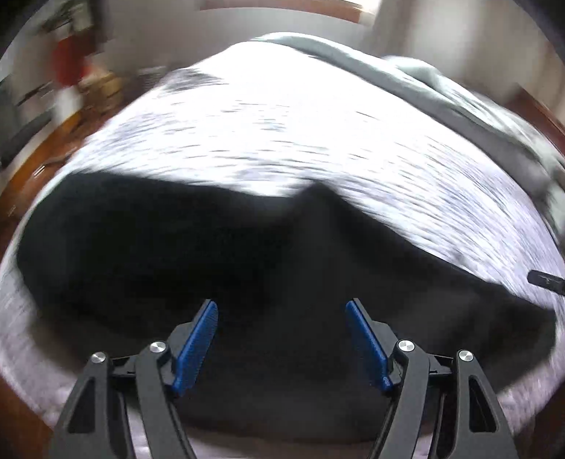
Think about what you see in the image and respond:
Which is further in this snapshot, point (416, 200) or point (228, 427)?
point (416, 200)

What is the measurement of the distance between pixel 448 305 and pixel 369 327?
0.18 metres

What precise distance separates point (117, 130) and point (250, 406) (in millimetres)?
454

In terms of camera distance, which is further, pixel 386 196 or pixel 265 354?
pixel 386 196

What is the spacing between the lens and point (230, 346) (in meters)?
0.14

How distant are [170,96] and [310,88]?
1.278ft

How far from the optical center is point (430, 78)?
0.78 m

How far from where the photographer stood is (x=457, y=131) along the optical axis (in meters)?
0.68

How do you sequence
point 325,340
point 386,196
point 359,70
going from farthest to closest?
point 359,70
point 386,196
point 325,340

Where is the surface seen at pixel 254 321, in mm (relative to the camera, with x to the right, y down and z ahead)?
(-20, 68, 154)

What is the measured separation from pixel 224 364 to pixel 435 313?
0.21 m

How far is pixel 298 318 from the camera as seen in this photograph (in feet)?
0.53

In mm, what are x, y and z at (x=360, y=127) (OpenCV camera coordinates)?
(164, -216, 416)

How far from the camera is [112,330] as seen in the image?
0.12 metres

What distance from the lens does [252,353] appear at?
13.8 cm

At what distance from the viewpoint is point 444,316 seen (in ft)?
0.59

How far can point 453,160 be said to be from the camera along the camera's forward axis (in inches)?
17.99

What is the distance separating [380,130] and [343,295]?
421 millimetres

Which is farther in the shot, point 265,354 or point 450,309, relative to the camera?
point 450,309

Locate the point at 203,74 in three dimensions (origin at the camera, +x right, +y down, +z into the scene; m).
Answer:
(-0.211, -0.422, 0.472)

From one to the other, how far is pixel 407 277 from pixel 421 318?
4.5 centimetres

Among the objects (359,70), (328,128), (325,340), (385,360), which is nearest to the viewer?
(385,360)

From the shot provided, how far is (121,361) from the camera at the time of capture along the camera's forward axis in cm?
5.9
